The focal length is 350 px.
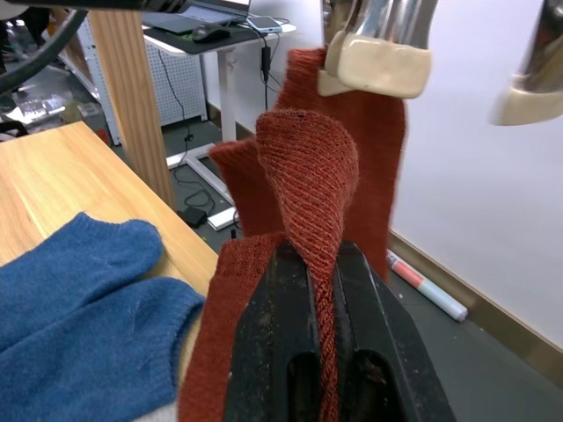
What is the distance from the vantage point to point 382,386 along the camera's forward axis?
0.189ft

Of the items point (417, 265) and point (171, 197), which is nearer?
point (171, 197)

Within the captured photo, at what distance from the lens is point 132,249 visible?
0.957 ft

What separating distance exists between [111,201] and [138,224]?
0.247 feet

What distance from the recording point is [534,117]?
10.9 centimetres

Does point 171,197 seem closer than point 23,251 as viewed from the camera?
No

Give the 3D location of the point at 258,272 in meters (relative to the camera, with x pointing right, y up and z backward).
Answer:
(-0.007, -0.020, -0.106)

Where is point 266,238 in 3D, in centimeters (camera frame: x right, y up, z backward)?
(-0.4, -1.0, -10.9)

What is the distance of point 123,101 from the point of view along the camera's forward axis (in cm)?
38.7

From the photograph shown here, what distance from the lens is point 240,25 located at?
3.439ft

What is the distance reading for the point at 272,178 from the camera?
0.09 metres

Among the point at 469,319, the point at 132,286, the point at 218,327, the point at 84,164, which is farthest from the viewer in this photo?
the point at 469,319

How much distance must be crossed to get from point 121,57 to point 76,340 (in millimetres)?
288

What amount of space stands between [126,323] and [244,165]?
0.19 m

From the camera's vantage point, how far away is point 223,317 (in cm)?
10.5

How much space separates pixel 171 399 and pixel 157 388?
0.01 metres

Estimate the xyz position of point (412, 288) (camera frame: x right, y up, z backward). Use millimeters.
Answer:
(439, -272, -1142)

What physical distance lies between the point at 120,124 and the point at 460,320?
105.8cm

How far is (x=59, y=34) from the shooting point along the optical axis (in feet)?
0.48

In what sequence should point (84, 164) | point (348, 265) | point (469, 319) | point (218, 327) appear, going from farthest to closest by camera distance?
1. point (469, 319)
2. point (84, 164)
3. point (218, 327)
4. point (348, 265)

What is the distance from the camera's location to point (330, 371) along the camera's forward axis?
6.2 cm

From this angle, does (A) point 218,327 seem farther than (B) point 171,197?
No

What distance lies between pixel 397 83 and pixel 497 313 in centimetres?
107.5
